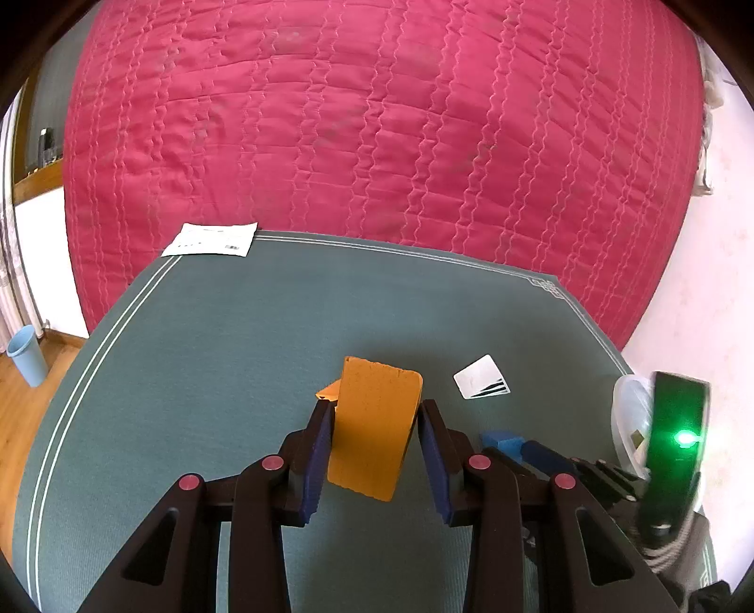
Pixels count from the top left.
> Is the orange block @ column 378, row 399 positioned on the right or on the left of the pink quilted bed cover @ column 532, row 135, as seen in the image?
Left
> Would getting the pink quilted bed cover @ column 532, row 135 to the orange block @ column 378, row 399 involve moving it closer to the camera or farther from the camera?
Closer
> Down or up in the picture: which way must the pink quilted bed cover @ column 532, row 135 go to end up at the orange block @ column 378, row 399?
Down
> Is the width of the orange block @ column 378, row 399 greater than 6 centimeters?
No
